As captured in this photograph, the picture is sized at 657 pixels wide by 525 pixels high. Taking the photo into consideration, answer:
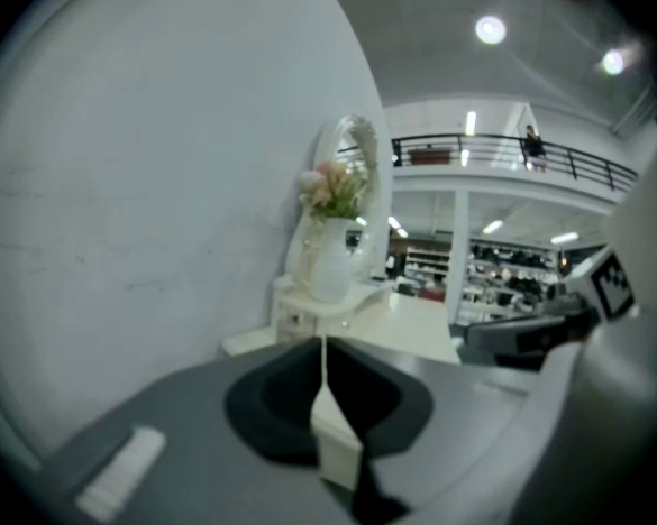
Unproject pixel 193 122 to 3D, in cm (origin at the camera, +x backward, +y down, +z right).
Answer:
(-18.9, -24.2, -23.3)

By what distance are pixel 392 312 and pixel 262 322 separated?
0.495 meters

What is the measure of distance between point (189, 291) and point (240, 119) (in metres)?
0.360

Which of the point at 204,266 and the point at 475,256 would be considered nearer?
the point at 204,266

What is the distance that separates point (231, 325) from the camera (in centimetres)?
33.2

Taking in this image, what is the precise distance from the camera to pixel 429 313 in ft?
2.214

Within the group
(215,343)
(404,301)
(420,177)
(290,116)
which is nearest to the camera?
(215,343)

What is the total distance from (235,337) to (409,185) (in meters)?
3.404

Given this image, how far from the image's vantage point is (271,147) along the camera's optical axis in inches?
13.45

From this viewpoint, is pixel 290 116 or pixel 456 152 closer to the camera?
pixel 290 116

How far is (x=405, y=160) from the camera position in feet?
9.769

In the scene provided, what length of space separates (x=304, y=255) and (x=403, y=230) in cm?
493.3

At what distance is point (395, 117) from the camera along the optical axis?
10.655 ft

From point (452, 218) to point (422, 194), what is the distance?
1.227 metres

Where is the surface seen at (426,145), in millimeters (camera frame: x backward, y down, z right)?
(-2728, -2334, 2000)

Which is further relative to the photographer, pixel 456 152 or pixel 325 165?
pixel 456 152

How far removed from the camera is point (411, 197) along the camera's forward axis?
10.458 feet

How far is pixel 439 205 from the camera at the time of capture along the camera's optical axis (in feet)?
10.428

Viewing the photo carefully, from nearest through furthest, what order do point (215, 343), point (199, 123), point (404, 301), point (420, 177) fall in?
point (199, 123) → point (215, 343) → point (404, 301) → point (420, 177)

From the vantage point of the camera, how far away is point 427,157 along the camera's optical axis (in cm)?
273.2

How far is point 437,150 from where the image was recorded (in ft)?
8.547

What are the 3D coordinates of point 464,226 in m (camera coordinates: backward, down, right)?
(-2.321, -0.567, 2.213)

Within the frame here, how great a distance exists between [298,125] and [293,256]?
0.376 metres
